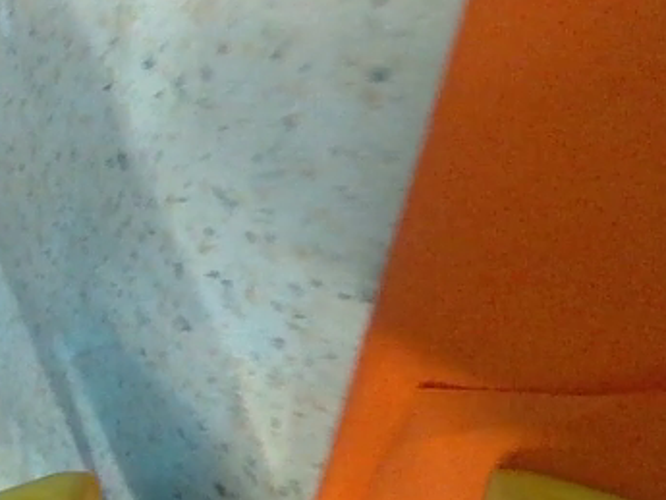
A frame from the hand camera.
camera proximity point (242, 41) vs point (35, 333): point (242, 41)
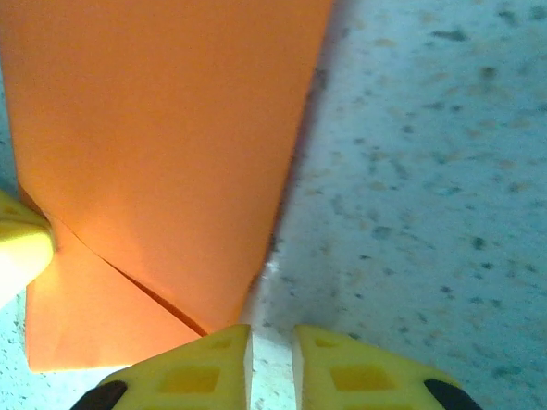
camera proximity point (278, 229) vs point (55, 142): point (278, 229)
